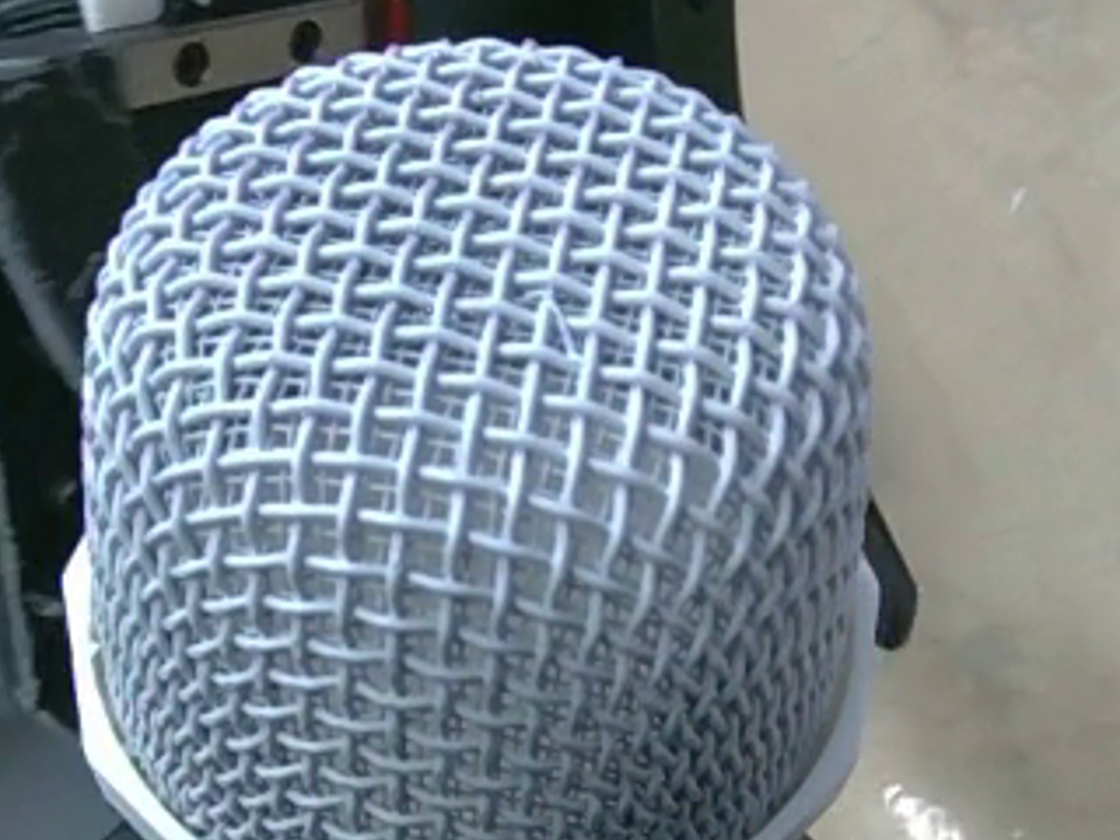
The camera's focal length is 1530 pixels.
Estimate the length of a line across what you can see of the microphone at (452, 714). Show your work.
Physical size ~ 4.6 cm
Edge pixels: (82, 714), (862, 714)
Size in pixels = 862 - 82 = 780 px
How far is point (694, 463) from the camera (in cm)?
7.1
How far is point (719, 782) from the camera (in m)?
0.08
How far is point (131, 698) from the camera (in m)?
0.09
